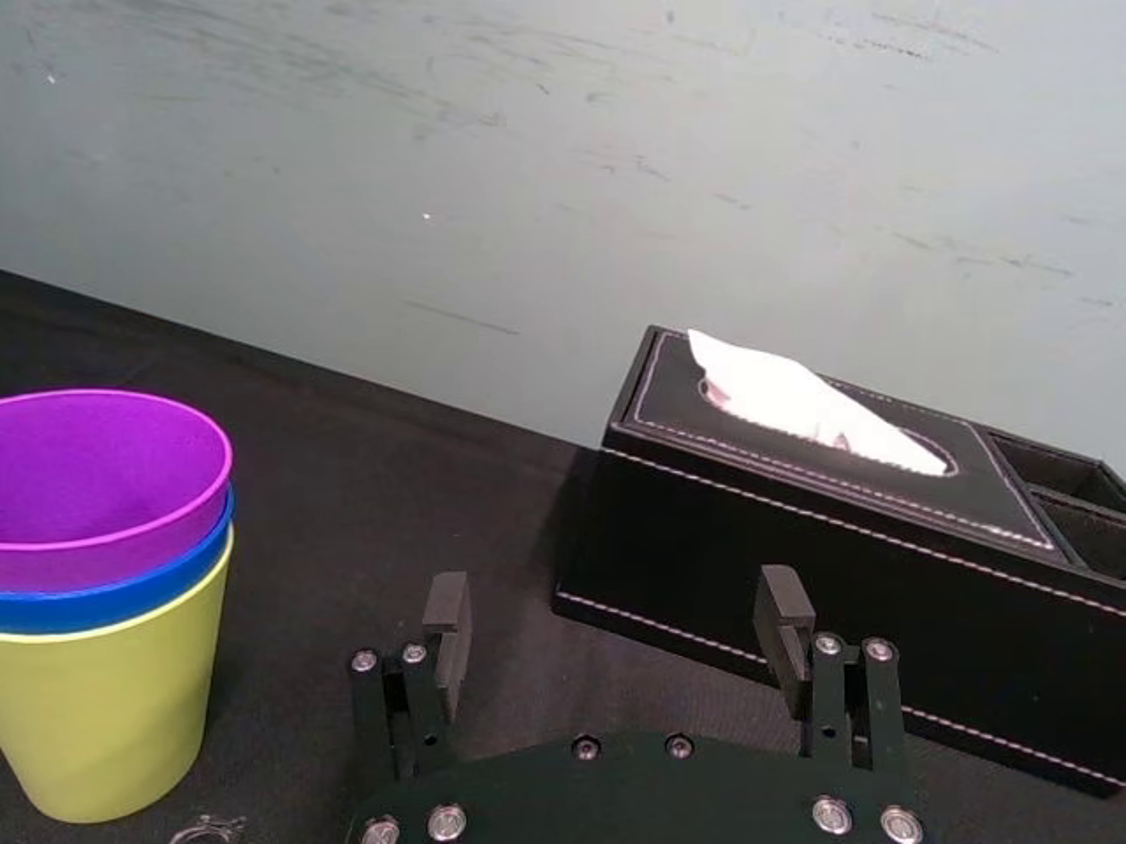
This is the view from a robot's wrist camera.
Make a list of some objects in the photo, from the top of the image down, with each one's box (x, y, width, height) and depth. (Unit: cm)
- black leather tissue box: [554, 329, 572, 466]; 24.3 cm
- white tissue: [688, 329, 259, 146]; 28.9 cm
- purple plastic cup: [0, 390, 232, 203]; 18.8 cm
- blue plastic cup: [0, 485, 234, 150]; 14.2 cm
- yellow plastic cup: [0, 528, 234, 295]; 16.1 cm

